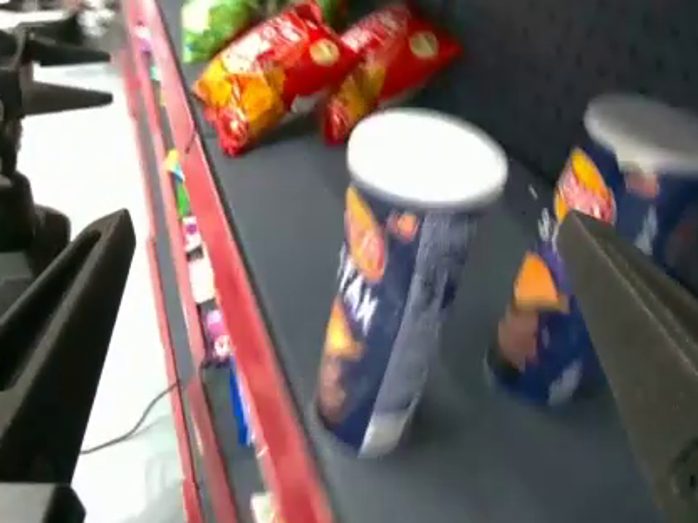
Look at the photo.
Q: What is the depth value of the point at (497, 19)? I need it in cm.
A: ~63.1 cm
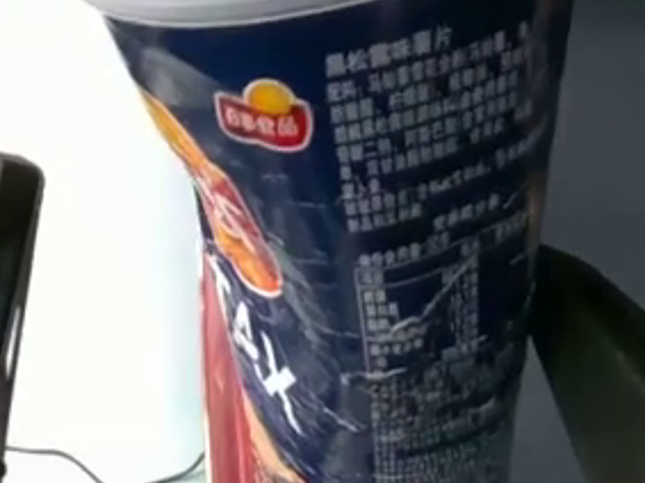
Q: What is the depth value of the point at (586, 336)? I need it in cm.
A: ~11.3 cm
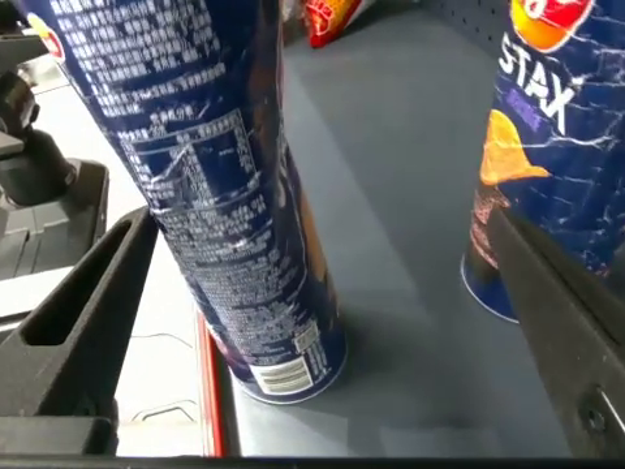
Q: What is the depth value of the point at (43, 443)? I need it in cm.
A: ~5.8 cm
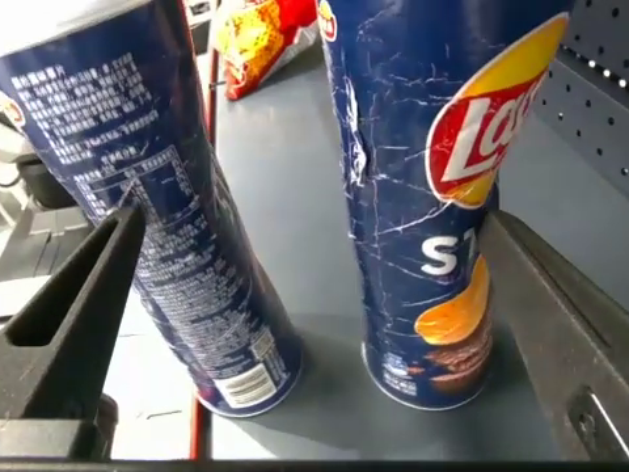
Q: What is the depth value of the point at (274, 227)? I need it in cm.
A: ~36.4 cm
